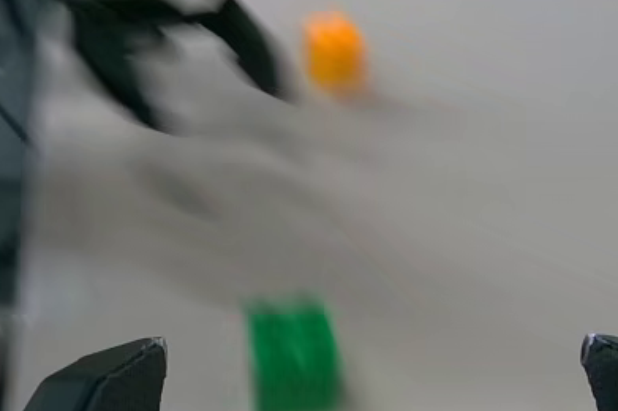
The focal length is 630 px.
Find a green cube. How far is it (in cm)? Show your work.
Location: (294, 348)
Edge pixels: (251, 363), (339, 356)
Size in pixels = √((339 - 251)² + (363 - 356)²) = 88 px
Physical size ≈ 3.1 cm
Depth = focal length · physical size / size in pixels = 630 · 3.1 / 88 = 22.2 cm
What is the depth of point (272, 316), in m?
0.23
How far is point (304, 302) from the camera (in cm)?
28.6
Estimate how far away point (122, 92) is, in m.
0.29
